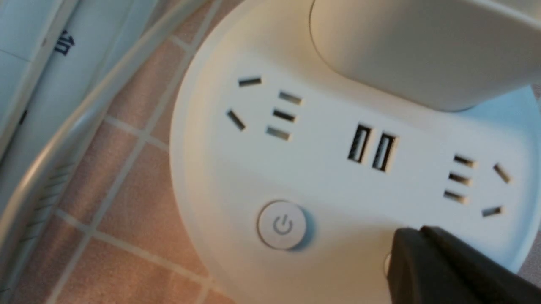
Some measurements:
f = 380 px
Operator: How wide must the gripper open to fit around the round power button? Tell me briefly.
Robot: Approximately 0.6 inches.
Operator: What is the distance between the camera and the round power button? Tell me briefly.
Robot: Close to 4.5 inches.
